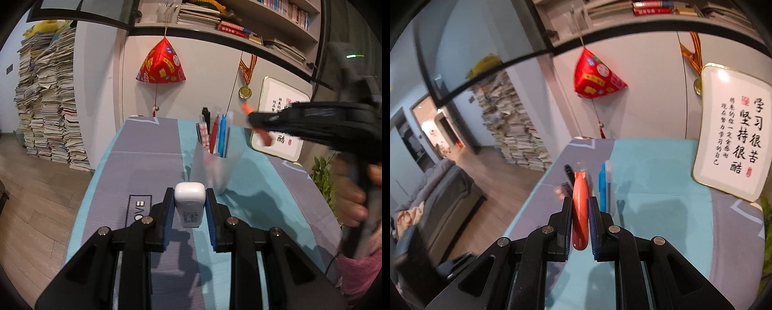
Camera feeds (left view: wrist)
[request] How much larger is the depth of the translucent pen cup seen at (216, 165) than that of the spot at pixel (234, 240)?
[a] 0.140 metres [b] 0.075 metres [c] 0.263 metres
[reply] a
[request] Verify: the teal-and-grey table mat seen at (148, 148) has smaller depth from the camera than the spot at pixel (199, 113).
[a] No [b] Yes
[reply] b
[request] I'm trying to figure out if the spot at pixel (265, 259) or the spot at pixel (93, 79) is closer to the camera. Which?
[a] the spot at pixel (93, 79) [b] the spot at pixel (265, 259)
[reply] b
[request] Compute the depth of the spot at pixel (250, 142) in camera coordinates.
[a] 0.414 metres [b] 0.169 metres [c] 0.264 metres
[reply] a
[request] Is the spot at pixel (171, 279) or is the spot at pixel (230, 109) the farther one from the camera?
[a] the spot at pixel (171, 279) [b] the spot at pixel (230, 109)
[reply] b
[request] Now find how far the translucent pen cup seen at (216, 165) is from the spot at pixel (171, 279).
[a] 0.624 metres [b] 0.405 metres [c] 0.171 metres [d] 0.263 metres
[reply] c
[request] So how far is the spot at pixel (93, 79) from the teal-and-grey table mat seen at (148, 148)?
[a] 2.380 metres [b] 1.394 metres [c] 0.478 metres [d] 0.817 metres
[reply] c
